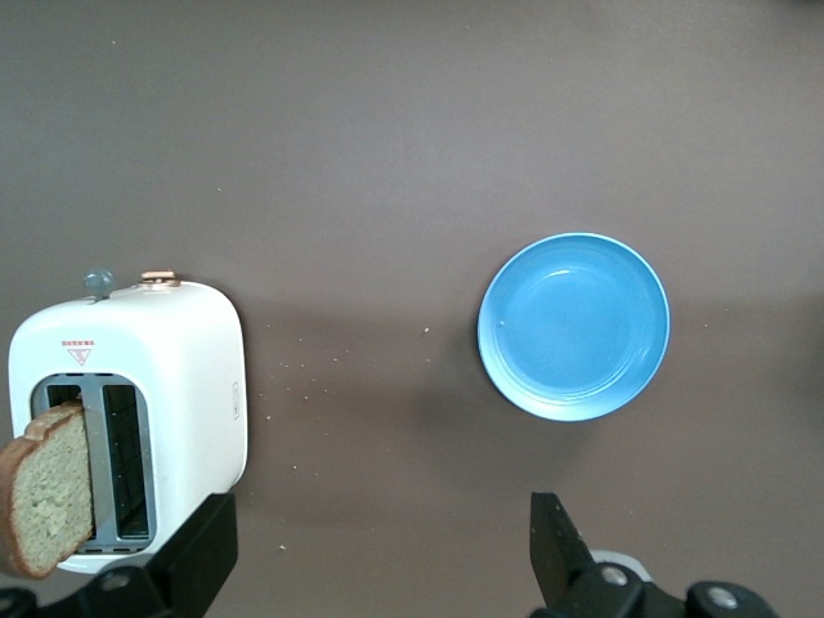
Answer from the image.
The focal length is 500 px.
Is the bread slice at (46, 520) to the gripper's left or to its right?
left
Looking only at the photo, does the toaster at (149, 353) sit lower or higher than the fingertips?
higher
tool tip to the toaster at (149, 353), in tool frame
left 0.189 metres, up 0.015 metres, forward 0.208 metres
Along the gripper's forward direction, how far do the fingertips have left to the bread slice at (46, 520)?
about 0.175 metres
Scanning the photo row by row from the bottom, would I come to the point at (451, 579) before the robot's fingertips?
yes
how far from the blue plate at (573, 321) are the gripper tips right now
about 0.412 metres
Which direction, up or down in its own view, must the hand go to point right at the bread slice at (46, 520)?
down
